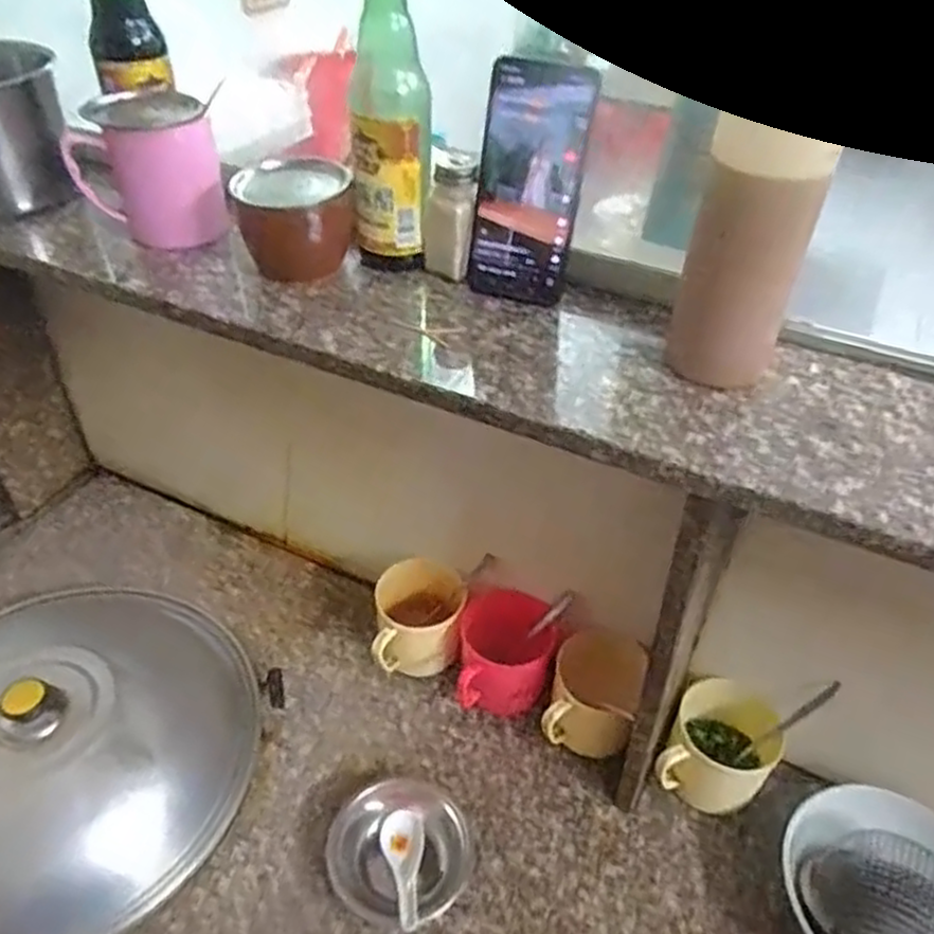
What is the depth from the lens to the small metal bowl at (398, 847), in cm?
69.2
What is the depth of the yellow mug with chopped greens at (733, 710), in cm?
75.8
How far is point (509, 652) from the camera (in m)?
0.770
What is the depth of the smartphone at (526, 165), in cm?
56.3
